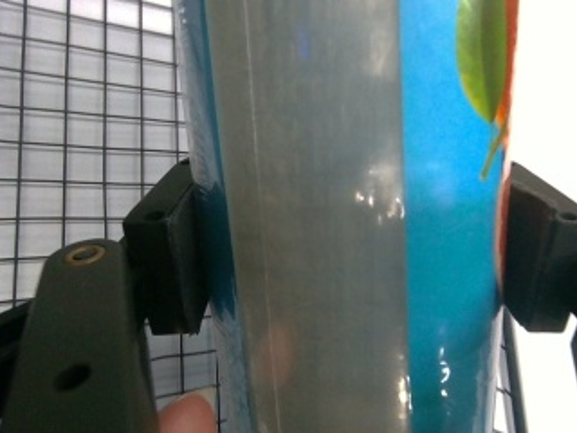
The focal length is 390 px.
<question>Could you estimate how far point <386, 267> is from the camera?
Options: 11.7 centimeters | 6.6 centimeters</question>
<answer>6.6 centimeters</answer>
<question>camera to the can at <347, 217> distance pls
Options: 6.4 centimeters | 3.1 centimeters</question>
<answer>6.4 centimeters</answer>
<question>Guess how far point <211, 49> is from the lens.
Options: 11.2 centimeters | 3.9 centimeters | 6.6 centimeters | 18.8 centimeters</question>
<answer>6.6 centimeters</answer>
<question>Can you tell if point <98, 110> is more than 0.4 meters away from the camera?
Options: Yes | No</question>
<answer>No</answer>
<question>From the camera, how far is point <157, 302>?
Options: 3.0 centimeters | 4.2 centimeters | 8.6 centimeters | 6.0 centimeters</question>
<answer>8.6 centimeters</answer>
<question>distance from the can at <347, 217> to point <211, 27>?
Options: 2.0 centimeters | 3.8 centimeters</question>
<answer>3.8 centimeters</answer>
